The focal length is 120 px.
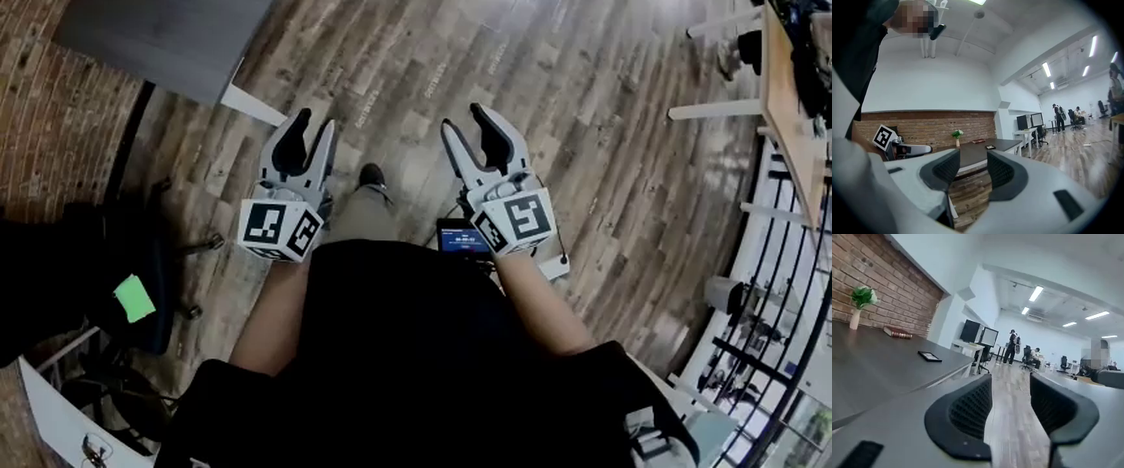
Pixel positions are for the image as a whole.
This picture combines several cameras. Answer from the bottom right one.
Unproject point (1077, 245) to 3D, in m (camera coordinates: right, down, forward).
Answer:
(1.782, -1.912, 1.041)

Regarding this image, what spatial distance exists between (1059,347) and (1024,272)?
13.676 feet

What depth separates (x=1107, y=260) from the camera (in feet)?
2.898

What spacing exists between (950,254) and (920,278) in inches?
18.57

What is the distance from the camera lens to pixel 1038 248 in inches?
50.32

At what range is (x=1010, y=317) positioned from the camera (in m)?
4.777

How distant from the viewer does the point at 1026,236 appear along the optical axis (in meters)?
1.293

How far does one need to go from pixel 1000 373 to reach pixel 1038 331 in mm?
2534

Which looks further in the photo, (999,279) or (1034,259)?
(999,279)

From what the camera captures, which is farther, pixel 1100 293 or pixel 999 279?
pixel 999 279

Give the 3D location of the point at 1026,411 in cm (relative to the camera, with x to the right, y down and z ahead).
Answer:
(77.3, 108.8, 188.1)

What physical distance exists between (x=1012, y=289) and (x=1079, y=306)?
8.754 feet

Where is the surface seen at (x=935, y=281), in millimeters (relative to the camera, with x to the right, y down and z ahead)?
(-527, -763, 1205)

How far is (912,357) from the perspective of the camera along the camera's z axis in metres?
0.738

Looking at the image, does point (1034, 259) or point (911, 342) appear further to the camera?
point (1034, 259)

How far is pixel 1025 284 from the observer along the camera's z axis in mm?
3147

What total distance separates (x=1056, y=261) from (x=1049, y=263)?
0.526ft

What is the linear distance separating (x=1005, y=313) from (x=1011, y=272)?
3.388 metres

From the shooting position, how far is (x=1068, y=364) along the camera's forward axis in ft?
14.004

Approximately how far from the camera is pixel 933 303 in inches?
59.97

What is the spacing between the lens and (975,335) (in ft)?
8.540
